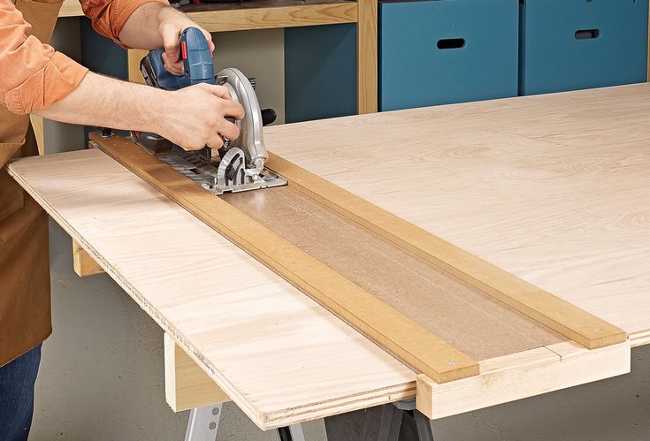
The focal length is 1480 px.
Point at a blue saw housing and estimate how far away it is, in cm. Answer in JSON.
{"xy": [190, 63], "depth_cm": 226.0}
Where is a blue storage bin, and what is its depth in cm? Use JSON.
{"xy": [320, 72], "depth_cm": 402.1}
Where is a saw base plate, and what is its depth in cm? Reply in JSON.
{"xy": [210, 173], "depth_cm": 231.4}
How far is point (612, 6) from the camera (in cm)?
408.1
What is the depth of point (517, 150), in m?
2.47
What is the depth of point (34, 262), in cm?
248.0
